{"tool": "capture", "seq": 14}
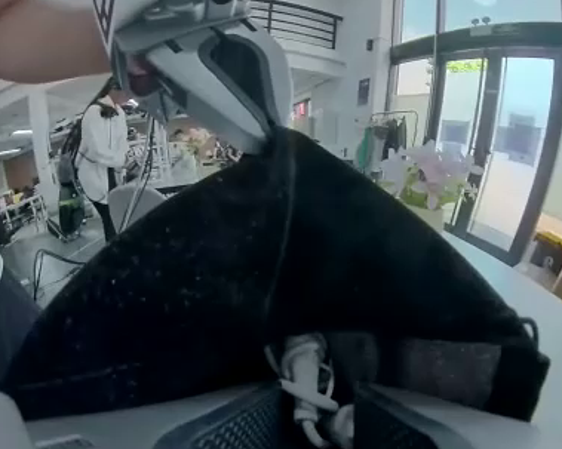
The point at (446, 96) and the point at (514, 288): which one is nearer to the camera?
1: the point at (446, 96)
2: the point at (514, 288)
2

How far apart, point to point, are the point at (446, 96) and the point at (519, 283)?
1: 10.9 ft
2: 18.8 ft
1

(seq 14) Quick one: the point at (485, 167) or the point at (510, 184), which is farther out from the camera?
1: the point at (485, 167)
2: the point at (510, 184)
1

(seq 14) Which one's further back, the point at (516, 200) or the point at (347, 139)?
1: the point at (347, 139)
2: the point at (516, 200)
1

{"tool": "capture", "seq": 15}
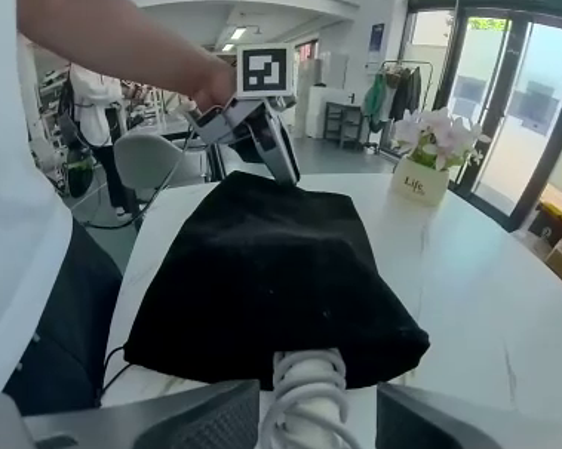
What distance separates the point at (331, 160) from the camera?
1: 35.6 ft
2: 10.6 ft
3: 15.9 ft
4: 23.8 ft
2

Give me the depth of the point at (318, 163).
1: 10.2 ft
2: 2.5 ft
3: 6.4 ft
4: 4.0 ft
1

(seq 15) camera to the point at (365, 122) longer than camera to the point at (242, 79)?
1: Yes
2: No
1

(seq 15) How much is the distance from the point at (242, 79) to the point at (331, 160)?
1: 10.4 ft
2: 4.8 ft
1

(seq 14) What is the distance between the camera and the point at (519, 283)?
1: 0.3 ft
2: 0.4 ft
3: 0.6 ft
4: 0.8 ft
4

